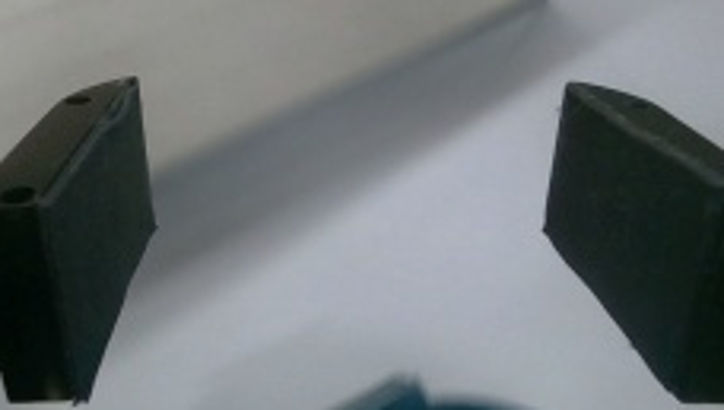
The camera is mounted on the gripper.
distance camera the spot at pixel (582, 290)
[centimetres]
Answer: Depth: 33.7 centimetres.
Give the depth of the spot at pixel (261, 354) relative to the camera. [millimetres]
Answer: Its depth is about 275 millimetres.
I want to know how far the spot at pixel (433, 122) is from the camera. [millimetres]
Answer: 363 millimetres, roughly.
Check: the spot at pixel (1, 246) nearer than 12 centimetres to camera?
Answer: yes
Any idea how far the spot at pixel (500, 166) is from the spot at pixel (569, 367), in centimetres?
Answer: 10.3 centimetres or so.
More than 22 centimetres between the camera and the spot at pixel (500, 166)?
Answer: yes
